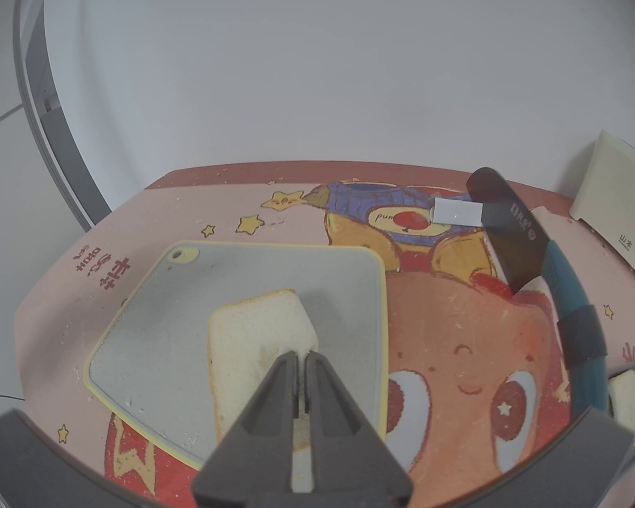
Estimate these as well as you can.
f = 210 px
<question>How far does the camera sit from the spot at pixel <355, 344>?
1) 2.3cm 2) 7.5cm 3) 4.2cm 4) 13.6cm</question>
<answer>4) 13.6cm</answer>
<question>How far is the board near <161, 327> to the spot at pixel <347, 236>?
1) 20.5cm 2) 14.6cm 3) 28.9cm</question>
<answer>1) 20.5cm</answer>
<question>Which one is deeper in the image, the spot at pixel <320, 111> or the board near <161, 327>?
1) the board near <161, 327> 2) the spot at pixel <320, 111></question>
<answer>2) the spot at pixel <320, 111></answer>
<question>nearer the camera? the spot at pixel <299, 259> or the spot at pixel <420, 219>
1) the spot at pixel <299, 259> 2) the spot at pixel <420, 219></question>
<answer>1) the spot at pixel <299, 259></answer>
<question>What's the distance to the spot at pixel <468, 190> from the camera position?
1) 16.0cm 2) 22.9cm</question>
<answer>2) 22.9cm</answer>
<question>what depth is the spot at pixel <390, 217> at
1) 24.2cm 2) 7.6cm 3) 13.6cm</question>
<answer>1) 24.2cm</answer>
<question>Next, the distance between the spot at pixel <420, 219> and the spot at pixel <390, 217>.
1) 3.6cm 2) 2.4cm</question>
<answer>1) 3.6cm</answer>
